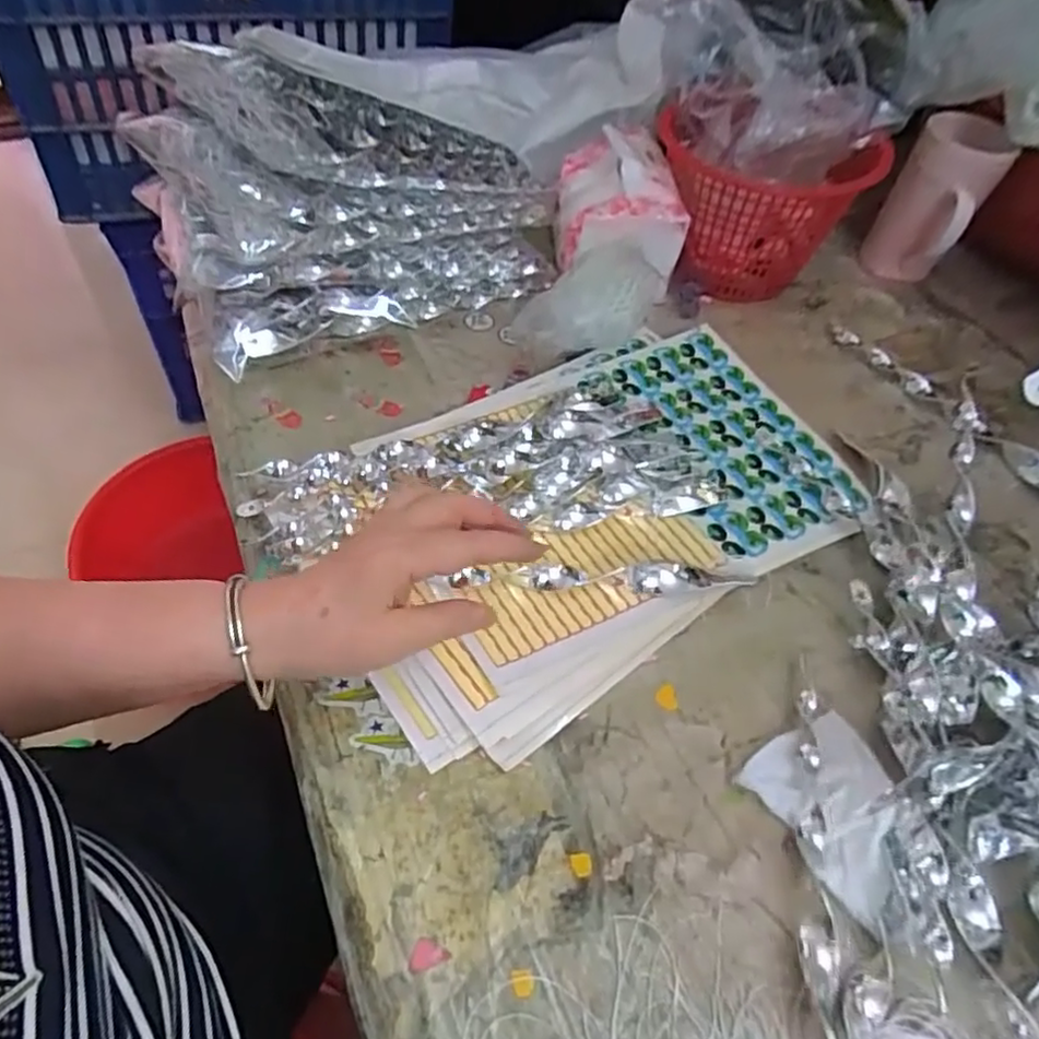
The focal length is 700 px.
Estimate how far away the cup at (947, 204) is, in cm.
65.7
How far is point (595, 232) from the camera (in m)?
0.573
